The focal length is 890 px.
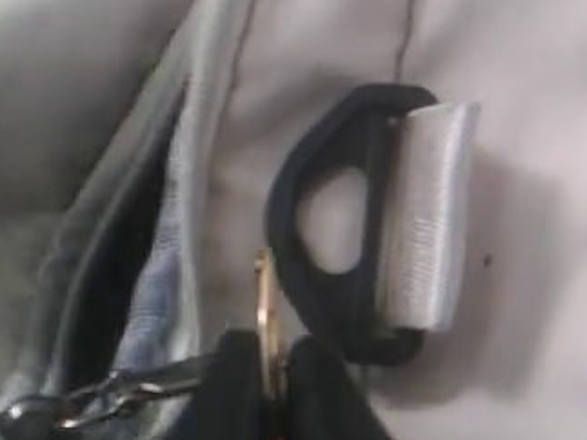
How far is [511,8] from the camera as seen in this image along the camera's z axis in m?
0.144

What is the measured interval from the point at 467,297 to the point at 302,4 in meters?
0.053

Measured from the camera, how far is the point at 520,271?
0.428ft

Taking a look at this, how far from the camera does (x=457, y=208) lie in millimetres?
118

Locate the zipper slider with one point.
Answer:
[39, 415]

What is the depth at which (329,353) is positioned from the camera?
11.1cm

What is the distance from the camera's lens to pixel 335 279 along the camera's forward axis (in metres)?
0.127

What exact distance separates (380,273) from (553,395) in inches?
1.08

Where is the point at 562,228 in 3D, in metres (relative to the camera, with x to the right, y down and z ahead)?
(0.039, 0.001, 0.130)

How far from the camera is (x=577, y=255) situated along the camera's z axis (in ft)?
0.417

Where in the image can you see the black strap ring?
(329, 224)

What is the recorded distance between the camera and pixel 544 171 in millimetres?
134

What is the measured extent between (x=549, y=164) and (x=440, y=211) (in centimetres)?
2.6

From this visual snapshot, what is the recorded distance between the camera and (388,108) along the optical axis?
135mm

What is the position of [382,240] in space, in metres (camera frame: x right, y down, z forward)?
(0.013, 0.003, 0.128)
